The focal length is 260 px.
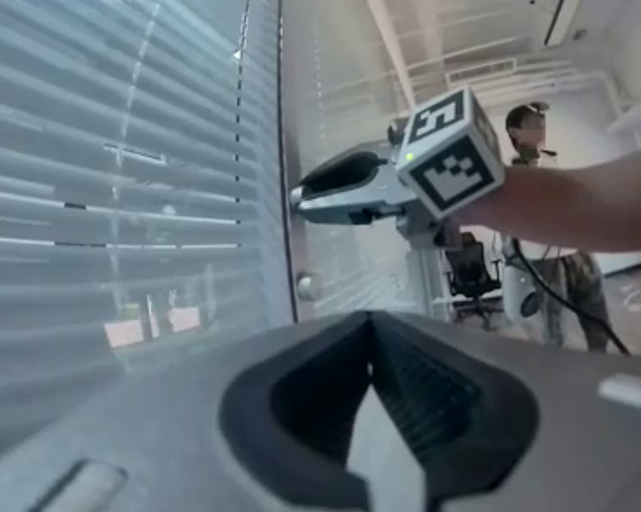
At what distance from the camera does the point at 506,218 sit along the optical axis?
209mm

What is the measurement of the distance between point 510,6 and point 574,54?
1.370 m

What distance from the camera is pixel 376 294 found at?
603 millimetres

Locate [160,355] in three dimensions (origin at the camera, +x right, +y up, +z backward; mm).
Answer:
(-114, -76, -181)

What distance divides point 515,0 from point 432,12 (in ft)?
3.190

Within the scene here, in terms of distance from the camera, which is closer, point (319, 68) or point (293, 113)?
point (293, 113)

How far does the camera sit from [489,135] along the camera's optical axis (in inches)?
5.93

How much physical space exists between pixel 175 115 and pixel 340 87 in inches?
18.73

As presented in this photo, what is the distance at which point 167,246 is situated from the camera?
0.190m

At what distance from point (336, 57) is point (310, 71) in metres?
0.198

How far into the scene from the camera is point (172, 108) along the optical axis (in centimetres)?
18.2

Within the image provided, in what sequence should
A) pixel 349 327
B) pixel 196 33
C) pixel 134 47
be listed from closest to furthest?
pixel 349 327 < pixel 134 47 < pixel 196 33

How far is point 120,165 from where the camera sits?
0.501 ft

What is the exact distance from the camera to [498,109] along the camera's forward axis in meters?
2.578

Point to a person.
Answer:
(539,135)

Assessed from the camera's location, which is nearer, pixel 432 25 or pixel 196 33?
pixel 196 33

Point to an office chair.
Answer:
[473, 263]

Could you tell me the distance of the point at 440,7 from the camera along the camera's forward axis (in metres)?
1.723

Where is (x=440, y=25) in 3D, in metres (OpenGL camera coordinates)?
(1.324, 2.526, -1.966)
